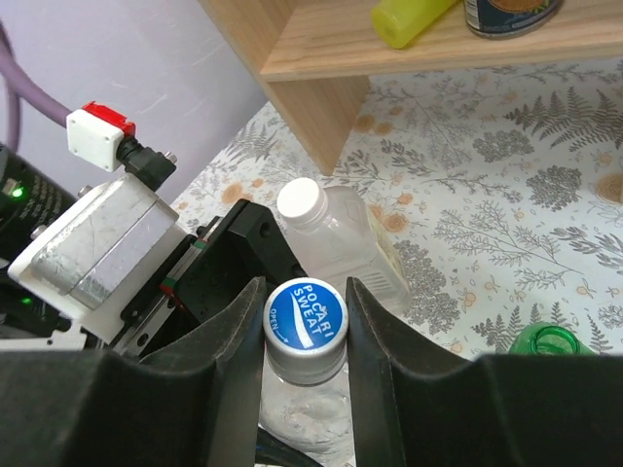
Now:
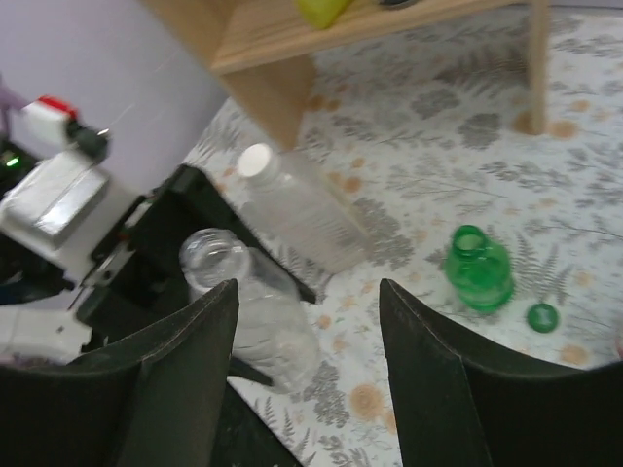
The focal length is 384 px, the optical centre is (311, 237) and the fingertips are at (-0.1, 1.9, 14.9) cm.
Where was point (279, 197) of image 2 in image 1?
[321, 240]
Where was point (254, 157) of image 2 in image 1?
[300, 193]
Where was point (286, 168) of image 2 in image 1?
[334, 211]
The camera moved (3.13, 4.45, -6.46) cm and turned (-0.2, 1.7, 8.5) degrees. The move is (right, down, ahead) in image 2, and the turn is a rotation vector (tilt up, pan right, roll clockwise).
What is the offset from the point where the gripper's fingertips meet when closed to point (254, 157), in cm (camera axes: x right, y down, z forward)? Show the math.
In image 1: (300, 193)
Lens distortion: small
Without the rotation = (300, 193) rotated by (0.2, -1.7, -8.5) degrees = (282, 195)
Parallax in y = 195 − 157 = 38 px
Pixels from centre = 195 − 237 = -42 px
Depth = (focal length × move down − pixels from centre × move ahead) ÷ parallax = (384 × 4.45 − (-42) × (-6.46)) ÷ 38 = (1708.8 − 271.32) ÷ 38 = 1437.48 ÷ 38 = 37.8 cm
Right of the camera = (x − centre x) × depth ÷ focal length = (254 − 311) × 37.8 ÷ 384 = -5.6 cm
Down from the camera = (y − centre y) × depth ÷ focal length = (157 − 237) × 37.8 ÷ 384 = -7.9 cm
From the fingertips = (right, down, depth) − fingertips = (-5.6, -7.9, 37.8) − (-0.1, 1.9, 14.9) = (-5.5, -9.8, 22.9) cm
Between the fingers? no
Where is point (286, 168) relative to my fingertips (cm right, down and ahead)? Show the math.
In image 1: (334, 211)
Lens distortion: small
Without the rotation = (334, 211) rotated by (0.2, -1.7, -8.5) degrees = (318, 207)
Parallax in y = 207 − 168 = 39 px
Pixels from centre = 207 − 237 = -30 px
Depth = (focal length × move down − pixels from centre × move ahead) ÷ parallax = (384 × 4.45 − (-30) × (-6.46)) ÷ 39 = (1708.8 − 193.8) ÷ 39 = 1515 ÷ 39 = 38.8 cm
Right of the camera = (x − centre x) × depth ÷ focal length = (286 − 311) × 38.8 ÷ 384 = -2.5 cm
Down from the camera = (y − centre y) × depth ÷ focal length = (168 − 237) × 38.8 ÷ 384 = -7.0 cm
From the fingertips = (right, down, depth) − fingertips = (-2.5, -7.0, 38.8) − (-0.1, 1.9, 14.9) = (-2.4, -8.9, 23.9) cm
Between the fingers? no
